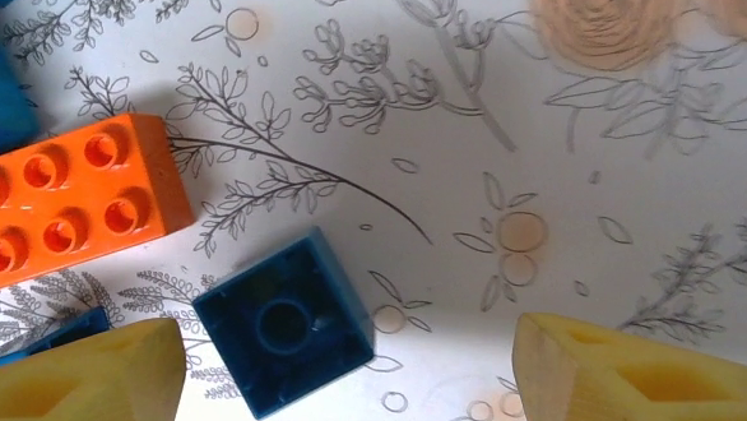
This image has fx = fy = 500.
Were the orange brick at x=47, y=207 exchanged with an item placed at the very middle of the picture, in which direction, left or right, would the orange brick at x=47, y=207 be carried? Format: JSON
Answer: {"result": "right"}
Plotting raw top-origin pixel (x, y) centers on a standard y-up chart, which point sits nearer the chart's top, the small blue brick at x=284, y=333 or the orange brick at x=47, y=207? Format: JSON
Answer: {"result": "the small blue brick"}
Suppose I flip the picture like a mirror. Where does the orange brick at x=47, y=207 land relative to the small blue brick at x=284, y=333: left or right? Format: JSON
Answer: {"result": "right"}
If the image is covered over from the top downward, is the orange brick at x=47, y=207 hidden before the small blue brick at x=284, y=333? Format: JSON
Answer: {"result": "yes"}
